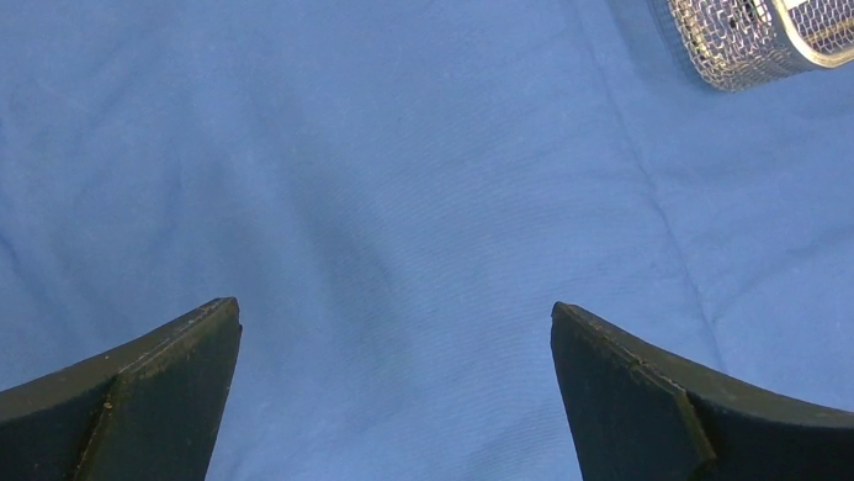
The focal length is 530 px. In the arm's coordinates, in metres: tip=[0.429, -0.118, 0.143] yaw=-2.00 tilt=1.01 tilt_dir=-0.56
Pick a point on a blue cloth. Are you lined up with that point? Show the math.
Blue cloth: at (393, 142)
Going straight down, the gripper lands at: (349, 314)
Gap right in the image ≈ 0.021 m
Gap up in the image ≈ 0.088 m
Image right, in the arm's axes = (cos(yaw), sin(yaw)) = (cos(-2.00), sin(-2.00)) = (-0.416, -0.909)
Image up, in the arm's axes = (-sin(yaw), cos(yaw)) = (0.909, -0.416)
Move = gap right × image right + gap up × image up = 0.021 × (-0.416, -0.909) + 0.088 × (0.909, -0.416) = (0.071, -0.056) m
Target = tip + move = (0.429, -0.118) + (0.071, -0.056) = (0.500, -0.174) m
Length of the move = √(0.071² + (-0.056)²) = 0.090 m
Lined up (within 0.02 m)? 0.090 ≥ 0.02, so no
